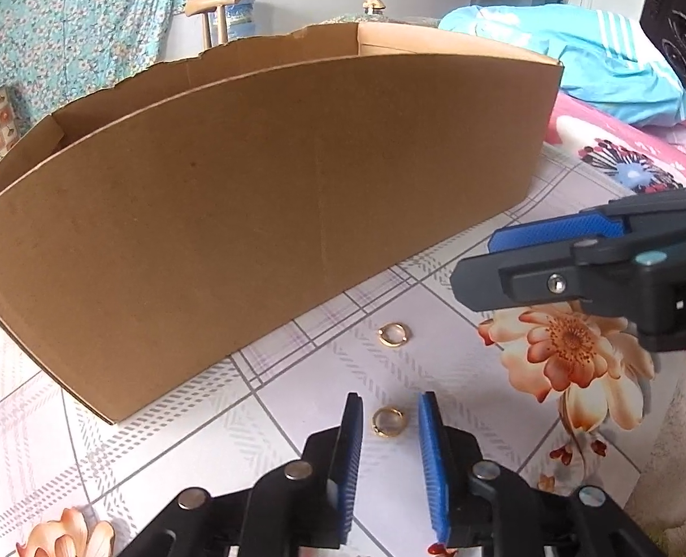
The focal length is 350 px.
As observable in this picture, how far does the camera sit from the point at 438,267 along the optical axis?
196 millimetres

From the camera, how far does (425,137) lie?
14.1cm

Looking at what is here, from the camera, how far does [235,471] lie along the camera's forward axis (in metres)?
0.120

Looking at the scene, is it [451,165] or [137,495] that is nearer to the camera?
[137,495]

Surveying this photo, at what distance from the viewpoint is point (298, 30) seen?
0.866 ft

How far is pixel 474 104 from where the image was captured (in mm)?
141

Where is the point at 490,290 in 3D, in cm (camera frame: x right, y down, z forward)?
(4.2, 0.3, 9.3)

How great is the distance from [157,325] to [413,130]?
128mm

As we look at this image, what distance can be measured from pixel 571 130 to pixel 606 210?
0.298 metres

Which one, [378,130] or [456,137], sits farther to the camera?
[456,137]

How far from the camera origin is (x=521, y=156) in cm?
19.7

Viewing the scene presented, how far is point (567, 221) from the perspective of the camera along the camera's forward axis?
0.109 metres

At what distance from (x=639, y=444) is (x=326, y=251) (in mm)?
181

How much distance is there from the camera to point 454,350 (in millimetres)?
157

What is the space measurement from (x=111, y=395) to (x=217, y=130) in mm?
117

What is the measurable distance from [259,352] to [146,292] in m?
0.067

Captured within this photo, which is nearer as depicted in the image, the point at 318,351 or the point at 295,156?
the point at 295,156

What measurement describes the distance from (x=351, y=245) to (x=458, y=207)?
0.250 ft

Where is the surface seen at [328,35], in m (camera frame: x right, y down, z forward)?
(-0.022, -0.239, 0.281)

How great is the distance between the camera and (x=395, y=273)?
19.3cm

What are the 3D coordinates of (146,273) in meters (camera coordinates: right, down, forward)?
(-0.068, -0.004, 0.106)
